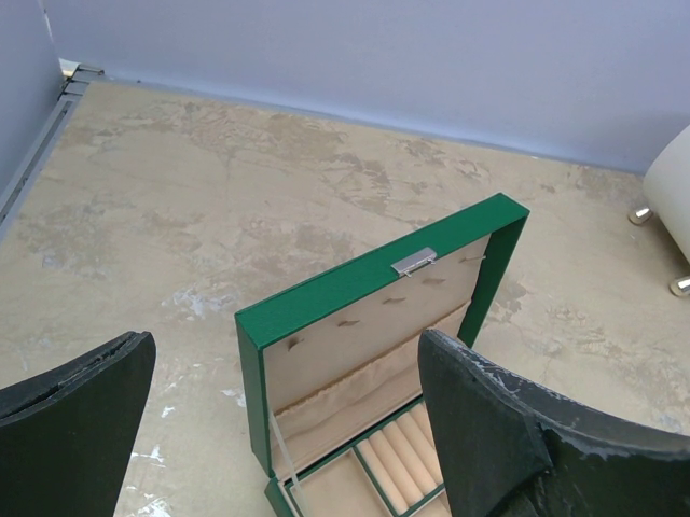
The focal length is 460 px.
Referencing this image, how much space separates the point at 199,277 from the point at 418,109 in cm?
43.9

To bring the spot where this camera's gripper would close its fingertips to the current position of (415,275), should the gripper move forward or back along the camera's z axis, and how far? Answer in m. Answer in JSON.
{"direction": "forward", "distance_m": 0.185}

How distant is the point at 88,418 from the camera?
3.85 inches

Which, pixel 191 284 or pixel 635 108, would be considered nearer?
pixel 191 284

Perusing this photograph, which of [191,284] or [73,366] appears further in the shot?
[191,284]

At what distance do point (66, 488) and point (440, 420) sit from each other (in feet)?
0.29

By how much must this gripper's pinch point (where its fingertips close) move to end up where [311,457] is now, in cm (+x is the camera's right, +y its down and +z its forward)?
(-0.8, 13.3, 22.0)

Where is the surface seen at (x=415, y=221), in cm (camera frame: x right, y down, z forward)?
(9.2, -4.9, 62.7)

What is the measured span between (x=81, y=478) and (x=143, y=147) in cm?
58.1

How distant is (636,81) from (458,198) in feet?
1.01

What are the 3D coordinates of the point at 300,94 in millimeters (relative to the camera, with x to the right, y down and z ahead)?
(-71, -254, 715)

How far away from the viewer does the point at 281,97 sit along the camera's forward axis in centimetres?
71.6

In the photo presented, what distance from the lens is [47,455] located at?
0.08 m

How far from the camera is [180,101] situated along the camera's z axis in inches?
26.19

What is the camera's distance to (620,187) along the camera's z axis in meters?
0.77

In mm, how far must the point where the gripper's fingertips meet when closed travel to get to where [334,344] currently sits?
178

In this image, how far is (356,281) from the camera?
0.28 metres

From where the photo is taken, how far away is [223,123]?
658 millimetres

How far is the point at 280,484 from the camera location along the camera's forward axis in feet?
1.15

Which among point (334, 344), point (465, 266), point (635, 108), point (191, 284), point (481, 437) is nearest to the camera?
point (481, 437)

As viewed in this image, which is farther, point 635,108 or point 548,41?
point 635,108

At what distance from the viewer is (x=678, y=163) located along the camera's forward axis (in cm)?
62.4

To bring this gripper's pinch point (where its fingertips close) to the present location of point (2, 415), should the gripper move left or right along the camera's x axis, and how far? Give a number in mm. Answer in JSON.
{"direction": "left", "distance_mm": 39}

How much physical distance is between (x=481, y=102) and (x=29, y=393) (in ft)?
2.44

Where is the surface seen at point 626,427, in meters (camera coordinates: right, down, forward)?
(0.045, 0.027, 0.076)

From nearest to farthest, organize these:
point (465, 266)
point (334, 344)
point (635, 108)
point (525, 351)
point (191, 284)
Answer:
point (334, 344)
point (465, 266)
point (191, 284)
point (525, 351)
point (635, 108)

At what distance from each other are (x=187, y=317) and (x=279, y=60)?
1.340 feet
